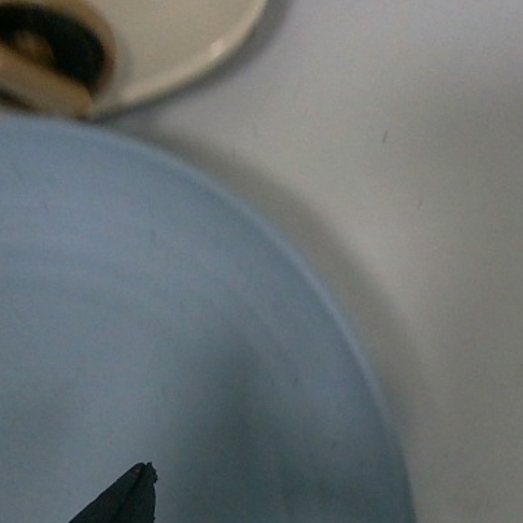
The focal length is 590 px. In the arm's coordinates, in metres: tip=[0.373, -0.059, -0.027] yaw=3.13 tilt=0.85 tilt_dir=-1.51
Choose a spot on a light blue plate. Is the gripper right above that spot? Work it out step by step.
Light blue plate: pixel (75, 313)
Going straight down, the gripper lands at: (368, 480)
Offset right in the image ≈ -0.080 m
Offset up in the image ≈ 0.044 m
Image right, in the arm's axes = (cos(yaw), sin(yaw)) = (cos(3.13), sin(3.13)) = (-1.000, 0.012)
Image up, in the arm's axes = (-sin(yaw), cos(yaw)) = (-0.012, -1.000)
Move = offset right × image right + offset up × image up = -0.080 × (-1.000, 0.012) + 0.044 × (-0.012, -1.000) = (0.079, -0.045) m
New position = tip + move = (0.373, -0.059) + (0.079, -0.045) = (0.452, -0.104) m
Length of the move = √(0.079² + (-0.045)²) = 0.091 m
Lined up (within 0.02 m)? 0.091 ≥ 0.02, so no
